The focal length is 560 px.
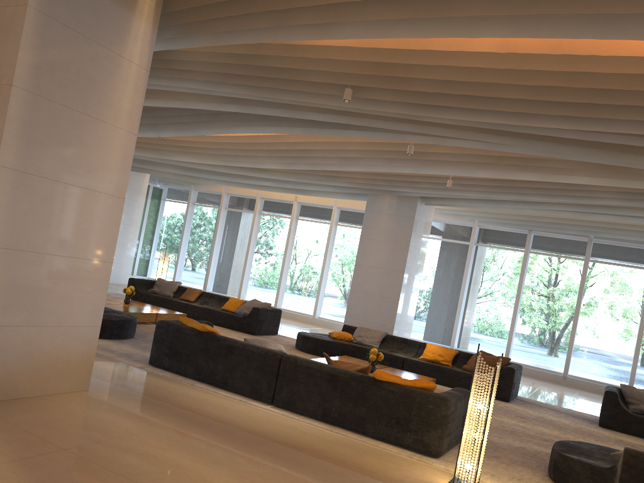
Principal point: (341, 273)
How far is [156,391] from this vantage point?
579 centimetres

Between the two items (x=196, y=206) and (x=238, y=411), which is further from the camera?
(x=196, y=206)

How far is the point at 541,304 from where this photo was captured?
13.7m

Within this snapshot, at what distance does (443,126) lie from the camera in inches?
274

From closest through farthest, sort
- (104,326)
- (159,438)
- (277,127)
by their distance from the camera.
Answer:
(159,438)
(104,326)
(277,127)

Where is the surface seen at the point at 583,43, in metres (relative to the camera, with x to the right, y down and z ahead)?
(2.21, -2.09, 5.08)

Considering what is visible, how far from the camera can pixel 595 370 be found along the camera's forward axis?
1303 cm

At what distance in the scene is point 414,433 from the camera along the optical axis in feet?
17.3

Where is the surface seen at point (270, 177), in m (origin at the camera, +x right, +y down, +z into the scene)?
(-1.67, -2.29, 13.20)

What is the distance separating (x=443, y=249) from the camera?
48.8 feet

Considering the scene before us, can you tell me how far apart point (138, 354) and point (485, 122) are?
5.25 meters

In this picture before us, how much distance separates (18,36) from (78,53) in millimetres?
492

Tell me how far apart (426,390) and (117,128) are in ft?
12.6

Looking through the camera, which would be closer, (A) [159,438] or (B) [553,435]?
(A) [159,438]

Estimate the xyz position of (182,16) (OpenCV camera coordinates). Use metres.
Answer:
(-1.54, -2.50, 5.43)

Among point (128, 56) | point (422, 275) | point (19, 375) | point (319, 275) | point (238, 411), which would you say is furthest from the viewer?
point (319, 275)

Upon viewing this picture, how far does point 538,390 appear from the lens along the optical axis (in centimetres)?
1134

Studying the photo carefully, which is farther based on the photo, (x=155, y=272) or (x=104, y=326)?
(x=155, y=272)

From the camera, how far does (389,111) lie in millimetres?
6442

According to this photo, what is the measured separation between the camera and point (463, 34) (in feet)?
14.0

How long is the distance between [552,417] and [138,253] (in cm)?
1449

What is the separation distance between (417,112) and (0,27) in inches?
160

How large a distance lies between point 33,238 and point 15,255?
201 mm
